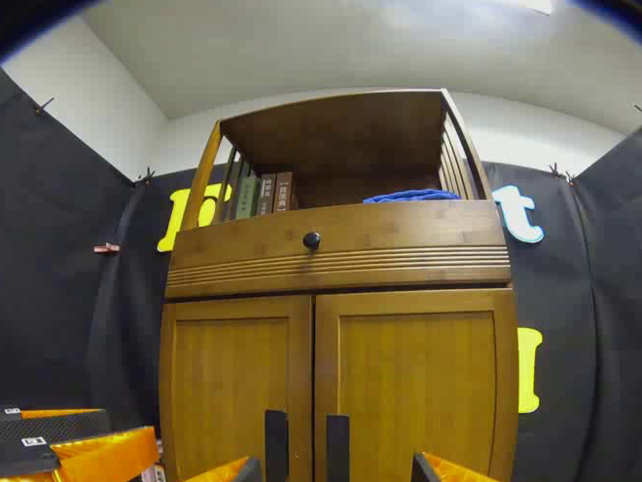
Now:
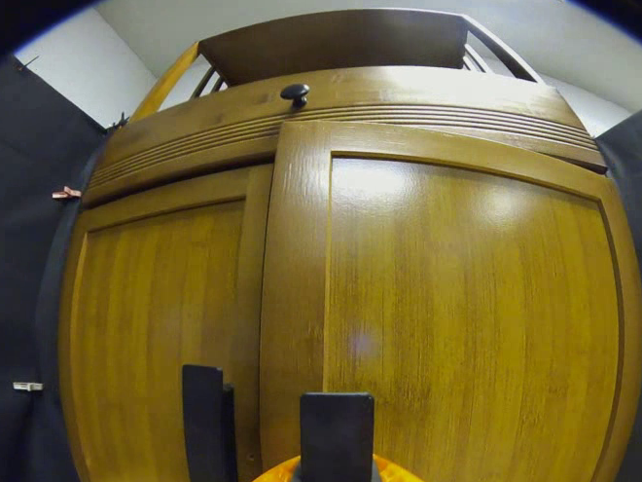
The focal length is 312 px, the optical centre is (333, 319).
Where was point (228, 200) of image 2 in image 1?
[277, 317]
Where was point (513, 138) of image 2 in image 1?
[447, 273]
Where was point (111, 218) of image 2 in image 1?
[195, 315]
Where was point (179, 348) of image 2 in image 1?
[256, 408]
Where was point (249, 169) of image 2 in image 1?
[288, 297]
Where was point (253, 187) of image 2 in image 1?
[292, 311]
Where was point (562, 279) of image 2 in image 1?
[461, 365]
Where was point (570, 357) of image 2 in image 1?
[465, 406]
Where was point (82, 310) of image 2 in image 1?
[179, 375]
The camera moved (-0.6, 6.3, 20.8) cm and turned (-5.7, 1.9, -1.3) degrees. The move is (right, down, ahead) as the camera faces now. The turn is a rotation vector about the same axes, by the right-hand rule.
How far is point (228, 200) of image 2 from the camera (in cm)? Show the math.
Match in image 1: (277, 317)
Lens distortion: too large to triangulate
Estimated depth ≈ 23.0 cm
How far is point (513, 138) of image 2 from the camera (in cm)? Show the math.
Match in image 1: (447, 273)
Lens distortion: too large to triangulate
Estimated depth ≈ 18.6 cm
